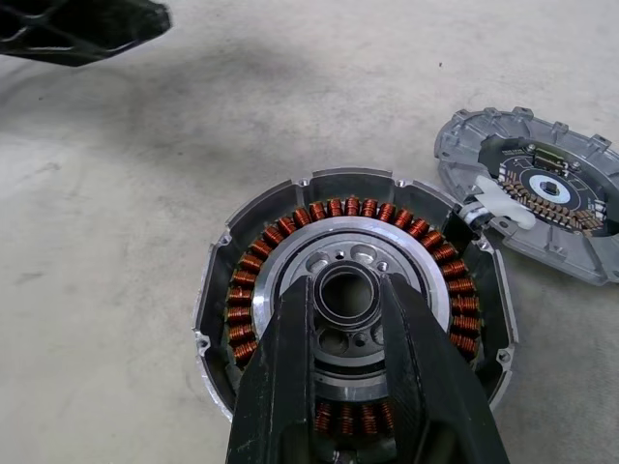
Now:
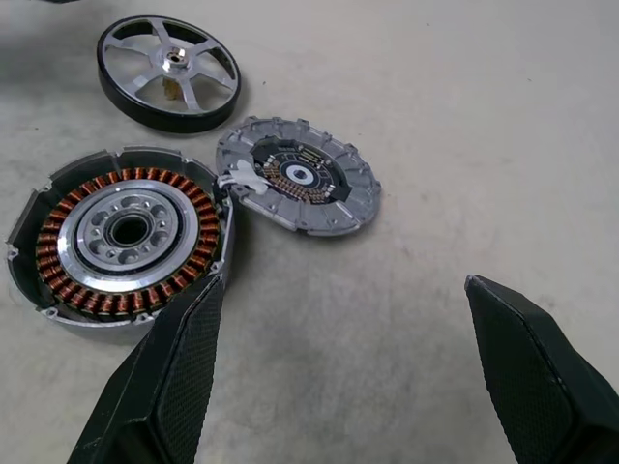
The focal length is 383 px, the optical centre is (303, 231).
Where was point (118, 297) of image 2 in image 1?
[359, 407]
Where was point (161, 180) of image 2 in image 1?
[368, 215]
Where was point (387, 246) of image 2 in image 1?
out of view
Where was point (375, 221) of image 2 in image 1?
out of view
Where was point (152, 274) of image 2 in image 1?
hidden
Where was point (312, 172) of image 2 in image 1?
[563, 183]
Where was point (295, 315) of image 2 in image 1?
[601, 416]
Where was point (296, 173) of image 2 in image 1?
[544, 187]
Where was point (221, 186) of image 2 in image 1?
[469, 220]
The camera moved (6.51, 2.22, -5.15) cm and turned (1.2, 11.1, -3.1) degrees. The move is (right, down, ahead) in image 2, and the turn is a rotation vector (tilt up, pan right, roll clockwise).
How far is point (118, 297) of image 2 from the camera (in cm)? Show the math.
Same point in image 1: (359, 407)
Lens distortion: small
Corrected for the turn = (359, 407) rotated by (-1.2, -11.1, 3.1) degrees = (275, 416)
Disparity in x = 275 − 118 = 157 px
Pixels from centre = 275 − 303 = -28 px
Depth = (focal length × move right − pixels from centre × move ahead) / disparity = (383 × 6.51 − (-28) × (-5.15)) / 157 = (2493.33 − 144.2) / 157 = 2349.13 / 157 = 15.0 cm
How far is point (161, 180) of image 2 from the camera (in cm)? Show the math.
Same point in image 1: (368, 215)
Lens distortion: small
Corrected for the turn = (368, 215) rotated by (-1.2, -11.1, 3.1) degrees = (294, 225)
Disparity in x = 294 − 161 = 133 px
Pixels from centre = 294 − 303 = -9 px
Depth = (focal length × move right − pixels from centre × move ahead) / disparity = (383 × 6.51 − (-9) × (-5.15)) / 133 = (2493.33 − 46.35) / 133 = 2446.98 / 133 = 18.4 cm
